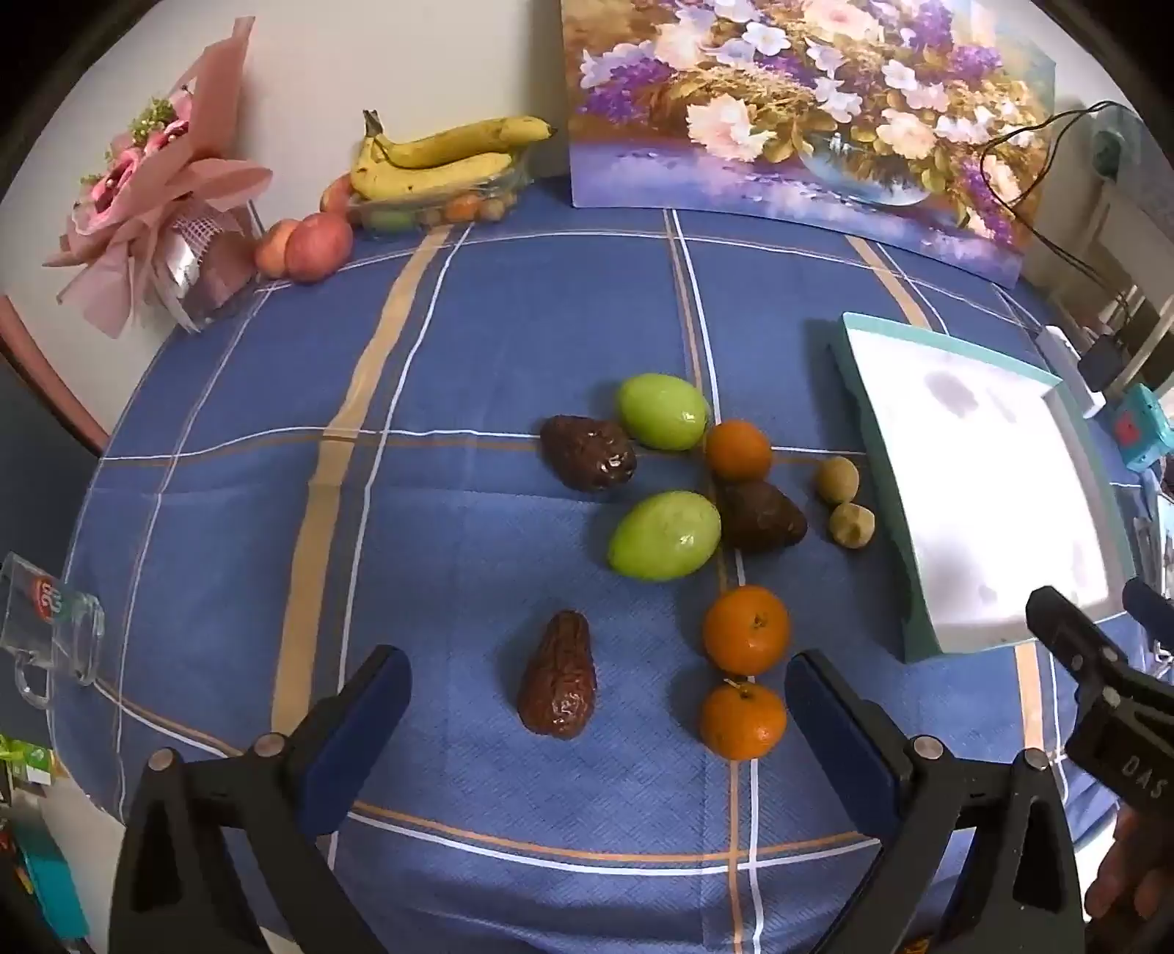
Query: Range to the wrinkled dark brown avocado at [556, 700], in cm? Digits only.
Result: 16.3
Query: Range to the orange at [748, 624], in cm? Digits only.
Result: 17.2
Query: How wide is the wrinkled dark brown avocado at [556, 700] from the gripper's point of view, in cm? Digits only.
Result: 2.8
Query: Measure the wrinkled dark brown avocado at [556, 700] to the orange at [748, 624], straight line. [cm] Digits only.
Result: 8.2
